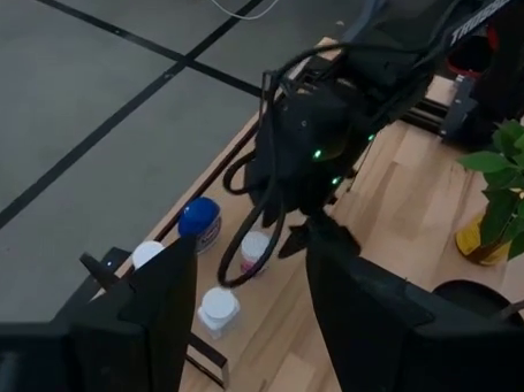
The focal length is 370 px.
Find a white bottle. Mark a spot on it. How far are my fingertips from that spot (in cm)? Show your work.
Where the fingertips would meet: at (258, 256), depth: about 11.0 cm
White bottle: at (219, 304), depth: about 44.6 cm
Ahead = object depth - fingertip depth = 44.6 - 11.0 = 33.6 cm
Right of the fingertips: about -1.5 cm
Down from the fingertips: about 11.6 cm
Distance = sqrt(ahead^2 + right^2 + down^2) = sqrt(33.6^2 + (-1.5)^2 + 11.6^2) = 35.6 cm
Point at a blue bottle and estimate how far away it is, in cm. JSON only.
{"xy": [199, 222], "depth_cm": 50.8}
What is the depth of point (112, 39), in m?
2.389
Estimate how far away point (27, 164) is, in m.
1.811
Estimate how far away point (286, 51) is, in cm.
229.5
